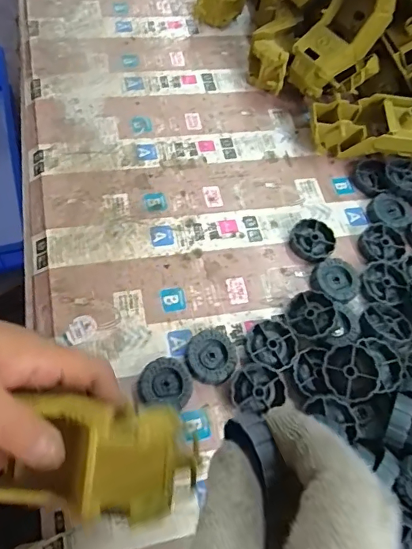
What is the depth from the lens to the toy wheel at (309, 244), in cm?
41.5
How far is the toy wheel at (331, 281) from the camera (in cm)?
39.4
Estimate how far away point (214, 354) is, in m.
0.347
